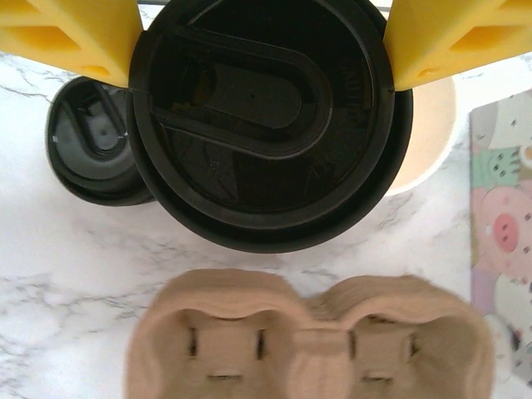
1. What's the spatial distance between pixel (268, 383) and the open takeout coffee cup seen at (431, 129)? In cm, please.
18 centimetres.
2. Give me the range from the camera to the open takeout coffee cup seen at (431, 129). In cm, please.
16 centimetres.
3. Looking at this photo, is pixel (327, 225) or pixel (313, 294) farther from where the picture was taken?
Pixel (313, 294).
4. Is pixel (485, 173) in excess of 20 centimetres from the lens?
Yes.
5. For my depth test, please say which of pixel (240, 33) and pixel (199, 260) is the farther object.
Pixel (199, 260).
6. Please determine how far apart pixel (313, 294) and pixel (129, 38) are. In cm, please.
23 centimetres.
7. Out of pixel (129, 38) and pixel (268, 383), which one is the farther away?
Pixel (268, 383).
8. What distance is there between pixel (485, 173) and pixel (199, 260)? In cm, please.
24 centimetres.
